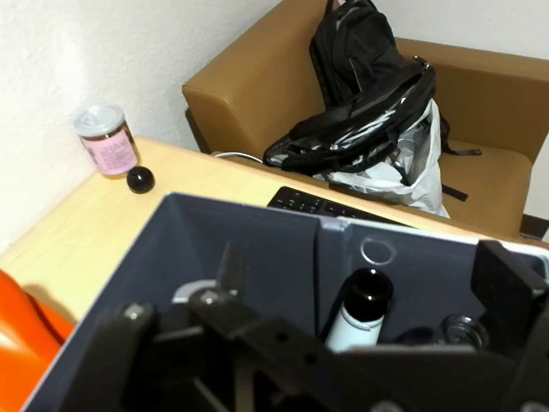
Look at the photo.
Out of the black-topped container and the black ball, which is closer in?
the black-topped container
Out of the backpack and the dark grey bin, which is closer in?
the dark grey bin
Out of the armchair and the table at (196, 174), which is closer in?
the table
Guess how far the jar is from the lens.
about 0.743 metres
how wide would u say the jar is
about 0.081 metres
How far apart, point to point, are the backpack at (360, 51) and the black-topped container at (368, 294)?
about 0.896 metres
